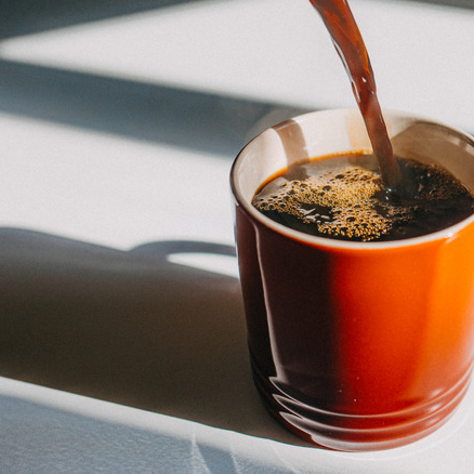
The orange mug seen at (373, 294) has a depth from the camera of 31.1 cm.
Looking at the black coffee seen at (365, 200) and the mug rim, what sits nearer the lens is the mug rim.
